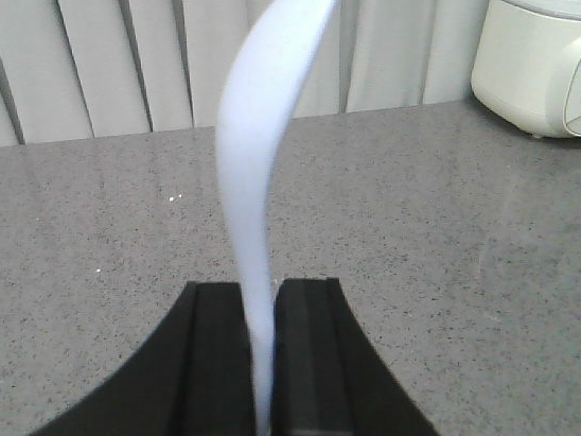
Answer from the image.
Query: From the camera's point of view, is the spot at column 480, row 329 more than 100 centimetres away?
(A) Yes
(B) No
Result: (B) No
Query: Straight-line distance, the spoon at column 253, row 164 to the spot at column 480, row 329?
(A) 25 centimetres
(B) 41 centimetres
Result: (B) 41 centimetres
Query: Find which of the spoon at column 253, row 164 and the spot at column 562, row 336 lies farther from the camera.
(A) the spoon at column 253, row 164
(B) the spot at column 562, row 336
Result: (B) the spot at column 562, row 336
Query: Which of these two is further from the camera: the spot at column 47, row 184, the spot at column 263, row 365?
(A) the spot at column 263, row 365
(B) the spot at column 47, row 184
Result: (B) the spot at column 47, row 184
Query: Find the depth of the spot at column 524, row 418.
(A) 13 centimetres
(B) 67 centimetres
(C) 39 centimetres
(D) 23 centimetres
Result: (C) 39 centimetres
Query: From this vantage point, how far off is the spot at column 456, row 59?
(A) 78 centimetres
(B) 43 centimetres
(C) 142 centimetres
(D) 24 centimetres
Result: (A) 78 centimetres
Query: Using depth, how far is the spot at column 562, row 336 from the spot at column 312, row 72?
(A) 46 centimetres
(B) 24 centimetres
Result: (A) 46 centimetres
